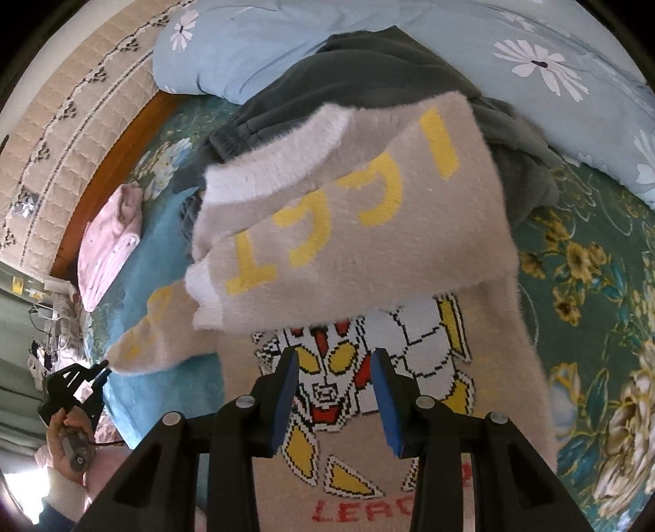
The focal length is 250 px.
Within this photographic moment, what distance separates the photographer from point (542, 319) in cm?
17.2

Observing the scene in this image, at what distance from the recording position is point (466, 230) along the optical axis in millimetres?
155

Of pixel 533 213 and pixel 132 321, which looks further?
pixel 132 321

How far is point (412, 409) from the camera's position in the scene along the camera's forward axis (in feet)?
0.242

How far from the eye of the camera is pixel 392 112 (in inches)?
6.77

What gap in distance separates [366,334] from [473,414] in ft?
0.386

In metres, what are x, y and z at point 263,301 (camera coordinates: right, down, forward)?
(-0.057, 0.014, 0.200)

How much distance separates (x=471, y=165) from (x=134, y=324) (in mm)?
543

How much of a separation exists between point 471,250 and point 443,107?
0.362 feet

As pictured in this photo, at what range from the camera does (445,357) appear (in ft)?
0.602

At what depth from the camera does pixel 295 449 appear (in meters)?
0.198

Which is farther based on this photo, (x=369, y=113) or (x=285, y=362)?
(x=369, y=113)

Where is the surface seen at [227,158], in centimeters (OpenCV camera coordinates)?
(-11.6, -13.8, 23.3)

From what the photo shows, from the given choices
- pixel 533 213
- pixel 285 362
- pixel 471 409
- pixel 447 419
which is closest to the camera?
pixel 447 419

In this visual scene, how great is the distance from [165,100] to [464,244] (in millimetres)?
1061

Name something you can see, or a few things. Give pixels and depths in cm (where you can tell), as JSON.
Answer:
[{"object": "pale blue flowered duvet", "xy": [409, 32]}, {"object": "floral sheet", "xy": [593, 286]}, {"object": "dark green garment", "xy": [368, 73], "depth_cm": 18.8}, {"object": "beige fuzzy sweater", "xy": [368, 228]}]

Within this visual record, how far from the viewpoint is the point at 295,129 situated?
204 mm

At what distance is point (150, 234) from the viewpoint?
1.359 feet
